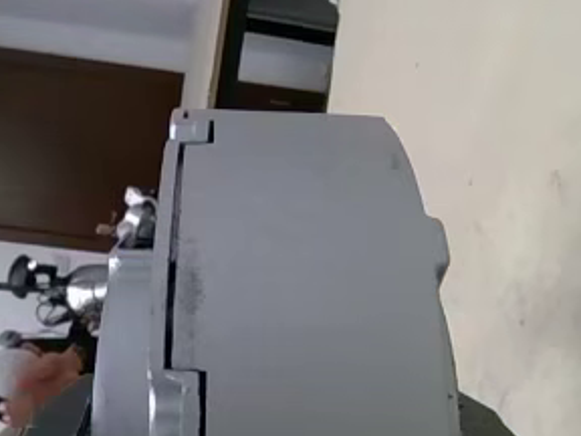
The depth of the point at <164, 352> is 2.6 inches.
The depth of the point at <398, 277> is 2.9 inches.
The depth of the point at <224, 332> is 2.7 inches.
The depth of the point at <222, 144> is 3.4 inches.
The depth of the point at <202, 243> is 2.9 inches.
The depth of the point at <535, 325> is 11.1 inches.
